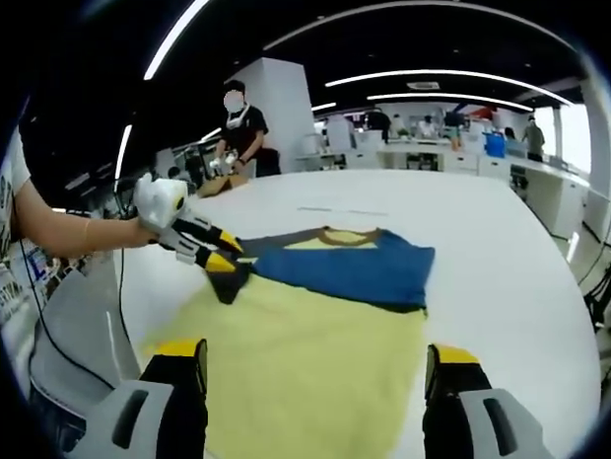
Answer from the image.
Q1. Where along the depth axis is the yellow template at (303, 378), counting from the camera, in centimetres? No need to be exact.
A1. 16 centimetres

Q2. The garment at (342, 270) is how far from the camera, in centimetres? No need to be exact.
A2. 31 centimetres

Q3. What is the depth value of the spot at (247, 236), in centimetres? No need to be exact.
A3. 53 centimetres

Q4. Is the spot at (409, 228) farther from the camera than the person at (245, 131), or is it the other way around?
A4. The person at (245, 131)

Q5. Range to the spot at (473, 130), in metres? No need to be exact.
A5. 1.45 metres

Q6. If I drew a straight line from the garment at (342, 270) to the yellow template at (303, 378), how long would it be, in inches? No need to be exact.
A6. 7 inches

